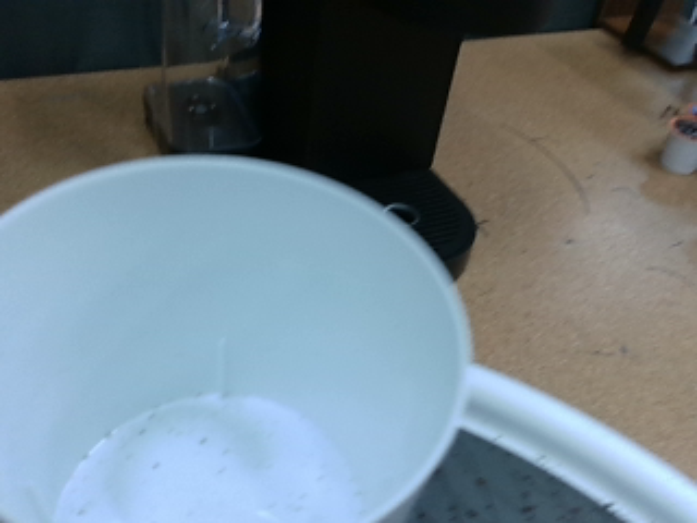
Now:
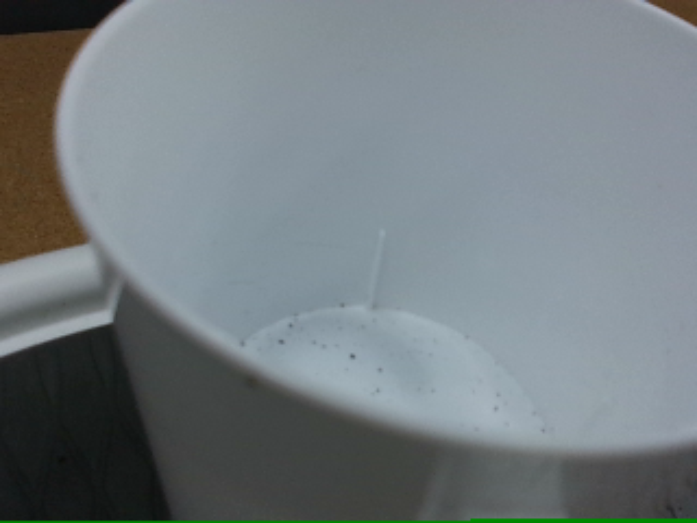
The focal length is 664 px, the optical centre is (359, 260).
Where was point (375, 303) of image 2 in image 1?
[226, 393]
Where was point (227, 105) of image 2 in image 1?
[69, 274]
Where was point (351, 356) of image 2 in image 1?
[202, 441]
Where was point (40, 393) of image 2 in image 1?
out of view
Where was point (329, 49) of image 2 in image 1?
[154, 222]
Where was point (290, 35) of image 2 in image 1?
[119, 219]
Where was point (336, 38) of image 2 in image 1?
[158, 215]
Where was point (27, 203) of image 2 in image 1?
out of view
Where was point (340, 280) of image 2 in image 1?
[193, 377]
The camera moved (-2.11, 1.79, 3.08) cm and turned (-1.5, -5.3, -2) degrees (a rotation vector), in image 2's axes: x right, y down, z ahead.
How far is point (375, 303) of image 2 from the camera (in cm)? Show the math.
Same point in image 1: (226, 393)
Lens distortion: small
Corrected for the turn = (226, 393) rotated by (1.5, 5.3, 2) degrees = (285, 370)
Disparity in x = 285 - 375 = -90 px
Pixels from centre = 285 - 359 = -74 px
Depth = (focal length * move right - pixels from centre * move ahead) / disparity = (664 * (-2.11) - (-74) * 3.08) / (-90) = (-1401.04 - (-227.92)) / (-90) = -1173.12 / (-90) = 13.0 cm
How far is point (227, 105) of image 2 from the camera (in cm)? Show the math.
Same point in image 1: (69, 274)
Lens distortion: small
Corrected for the turn = (69, 274) rotated by (1.5, 5.3, 2) degrees = (139, 248)
Disparity in y = 248 - 105 = 143 px
Pixels from centre = 248 - 260 = -12 px
Depth = (focal length * move down - pixels from centre * move ahead) / disparity = (664 * 1.79 - (-12) * 3.08) / 143 = (1188.56 - (-36.96)) / 143 = 1225.52 / 143 = 8.6 cm
